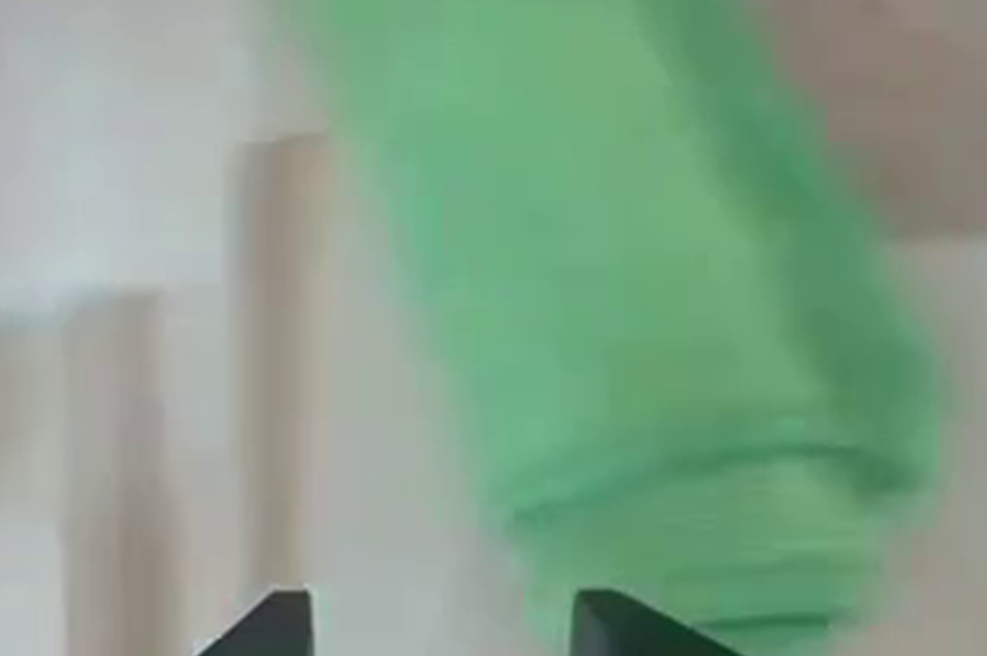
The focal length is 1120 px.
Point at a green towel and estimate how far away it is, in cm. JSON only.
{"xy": [671, 333], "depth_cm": 17.6}
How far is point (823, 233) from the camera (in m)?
0.168
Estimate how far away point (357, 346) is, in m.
0.202
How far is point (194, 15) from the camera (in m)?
0.216
